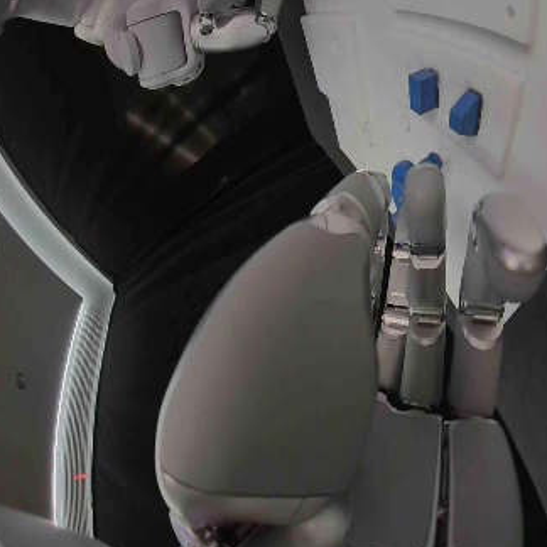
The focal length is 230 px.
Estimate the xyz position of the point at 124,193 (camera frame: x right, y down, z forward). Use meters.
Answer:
(-0.885, -0.353, 1.175)

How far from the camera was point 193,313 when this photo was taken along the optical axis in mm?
1012

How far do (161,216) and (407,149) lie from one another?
143.2 centimetres

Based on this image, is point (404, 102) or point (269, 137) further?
point (269, 137)

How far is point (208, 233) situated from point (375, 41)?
1.10 m

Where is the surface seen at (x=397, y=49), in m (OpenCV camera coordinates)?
(0.090, -0.140, 0.125)

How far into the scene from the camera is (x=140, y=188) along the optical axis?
3.901ft

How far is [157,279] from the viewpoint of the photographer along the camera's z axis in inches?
48.28

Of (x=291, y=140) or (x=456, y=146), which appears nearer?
(x=456, y=146)

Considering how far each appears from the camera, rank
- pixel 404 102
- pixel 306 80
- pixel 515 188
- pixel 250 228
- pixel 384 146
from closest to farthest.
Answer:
pixel 515 188, pixel 404 102, pixel 384 146, pixel 306 80, pixel 250 228

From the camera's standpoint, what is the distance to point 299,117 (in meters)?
1.05

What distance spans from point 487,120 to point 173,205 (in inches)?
57.03

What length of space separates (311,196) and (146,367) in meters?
1.03

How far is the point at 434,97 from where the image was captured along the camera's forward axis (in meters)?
0.11

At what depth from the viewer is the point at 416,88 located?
107 mm

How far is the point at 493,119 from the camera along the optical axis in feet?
0.24

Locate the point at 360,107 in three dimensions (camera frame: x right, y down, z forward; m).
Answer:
(0.106, -0.171, 0.246)

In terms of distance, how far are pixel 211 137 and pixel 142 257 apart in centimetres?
77.5

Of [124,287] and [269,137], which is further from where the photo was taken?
[124,287]

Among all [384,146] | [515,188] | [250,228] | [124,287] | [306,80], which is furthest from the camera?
[124,287]

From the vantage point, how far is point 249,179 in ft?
3.89

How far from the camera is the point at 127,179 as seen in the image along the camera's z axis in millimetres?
1131

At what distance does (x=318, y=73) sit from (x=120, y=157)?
1.17m
